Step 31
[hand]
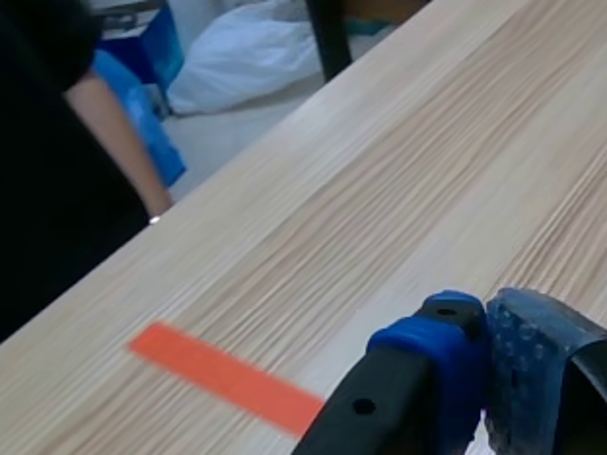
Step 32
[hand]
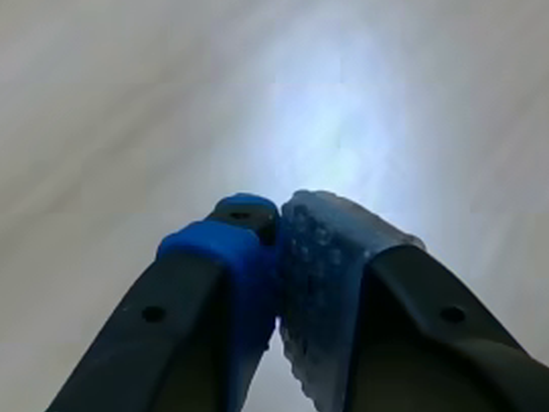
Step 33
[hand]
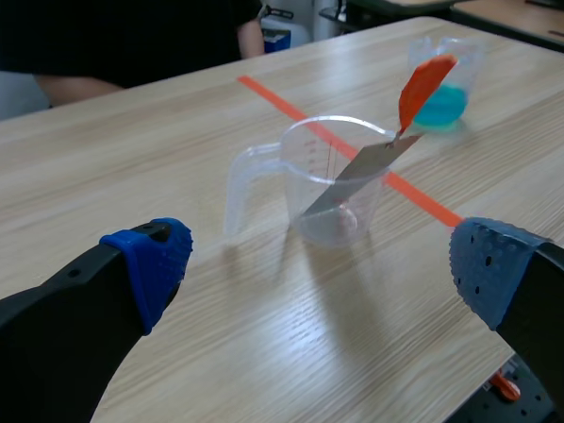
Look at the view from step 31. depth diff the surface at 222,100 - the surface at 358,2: 2.5 feet
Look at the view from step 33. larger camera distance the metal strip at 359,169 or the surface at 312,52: the surface at 312,52
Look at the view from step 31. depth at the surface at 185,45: 7.8 feet
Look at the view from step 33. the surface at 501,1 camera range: 3.1 feet
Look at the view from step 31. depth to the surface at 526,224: 1.2 feet
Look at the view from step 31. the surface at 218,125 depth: 7.0 feet
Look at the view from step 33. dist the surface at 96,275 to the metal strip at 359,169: 0.7 feet
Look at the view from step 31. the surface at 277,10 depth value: 7.1 feet
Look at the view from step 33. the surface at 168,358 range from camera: 0.8 feet
